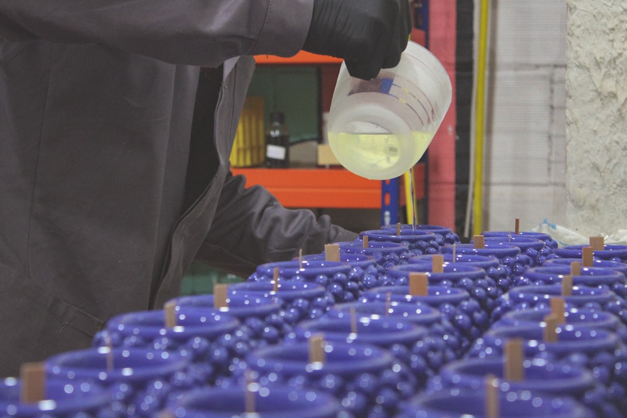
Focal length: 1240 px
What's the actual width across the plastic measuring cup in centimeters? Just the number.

14.5

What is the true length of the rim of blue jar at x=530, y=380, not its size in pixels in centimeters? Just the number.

11.5

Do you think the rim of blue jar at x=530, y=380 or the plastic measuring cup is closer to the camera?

rim of blue jar

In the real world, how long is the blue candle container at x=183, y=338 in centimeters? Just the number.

11.7

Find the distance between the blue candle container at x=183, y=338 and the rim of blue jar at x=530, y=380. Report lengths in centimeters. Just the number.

27.3

